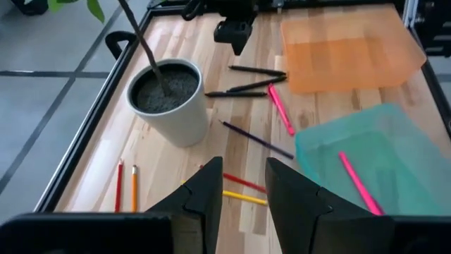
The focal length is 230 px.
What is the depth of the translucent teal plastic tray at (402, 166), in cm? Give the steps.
True size ≈ 15.0 cm
Opposite edges: (373, 108), (373, 196)
Size in pixels = 196 − 108 = 88 px
Distance = focal length × true size ÷ size in pixels = 230 × 15.0 ÷ 88 = 39.2 cm
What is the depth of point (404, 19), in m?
0.576
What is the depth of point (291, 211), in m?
0.076
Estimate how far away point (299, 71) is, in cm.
54.5
